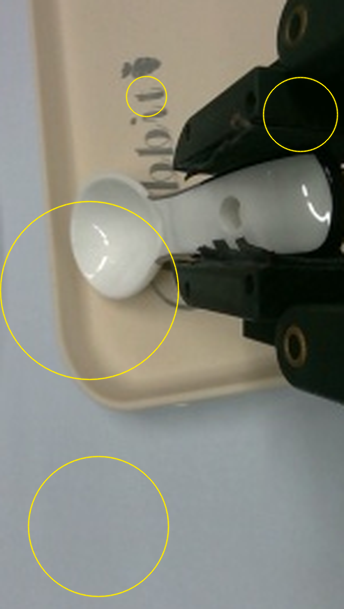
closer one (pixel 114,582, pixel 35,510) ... pixel 114,582
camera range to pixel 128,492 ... 19 centimetres
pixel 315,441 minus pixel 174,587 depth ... -3 centimetres
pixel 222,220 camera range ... 10 centimetres
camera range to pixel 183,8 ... 18 centimetres
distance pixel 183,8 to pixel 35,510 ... 21 centimetres
